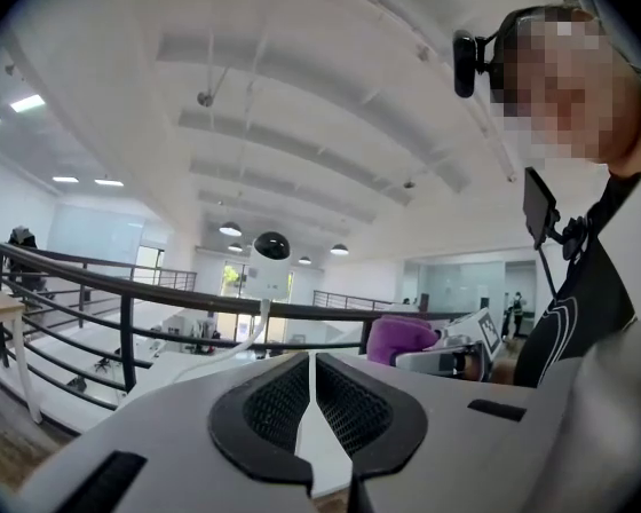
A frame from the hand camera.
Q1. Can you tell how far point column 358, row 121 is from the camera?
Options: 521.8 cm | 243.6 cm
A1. 243.6 cm

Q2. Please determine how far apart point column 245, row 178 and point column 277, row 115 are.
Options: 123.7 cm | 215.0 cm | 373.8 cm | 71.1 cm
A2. 215.0 cm

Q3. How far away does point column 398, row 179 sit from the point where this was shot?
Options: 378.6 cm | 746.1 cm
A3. 378.6 cm

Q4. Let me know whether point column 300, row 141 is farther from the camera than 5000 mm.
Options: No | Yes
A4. No

